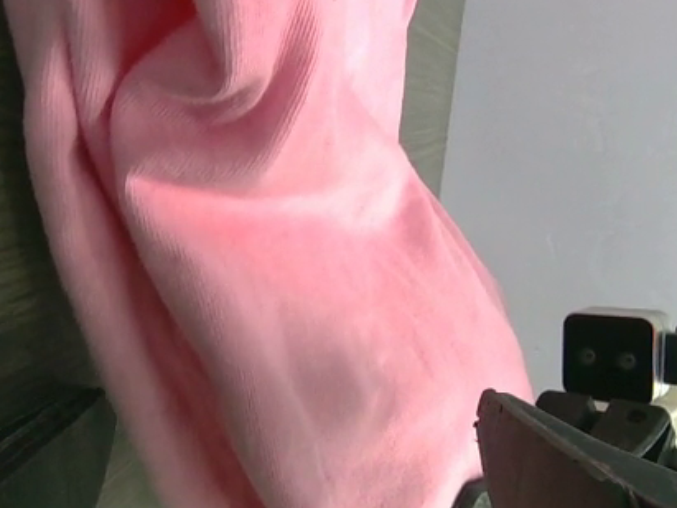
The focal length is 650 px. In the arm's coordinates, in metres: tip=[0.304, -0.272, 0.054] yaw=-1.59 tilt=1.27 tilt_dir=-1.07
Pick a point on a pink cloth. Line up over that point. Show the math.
Pink cloth: pixel (269, 304)
Going straight down, the gripper lands at: (290, 402)
Offset right in the image ~ -0.010 m
Offset up in the image ~ 0.028 m
Image right, in the arm's axes = (cos(yaw), sin(yaw)) = (cos(-1.59), sin(-1.59)) = (-0.019, -1.000)
Image up, in the arm's axes = (-sin(yaw), cos(yaw)) = (1.000, -0.019)
Move = offset right * image right + offset up * image up = -0.010 * (-0.019, -1.000) + 0.028 * (1.000, -0.019) = (0.028, 0.009) m
New position = tip + move = (0.304, -0.272) + (0.028, 0.009) = (0.332, -0.263) m
Length of the move = sqrt(0.028**2 + 0.009**2) = 0.029 m
Lined up already (within 0.02 m)? 0.029 >= 0.02, so no
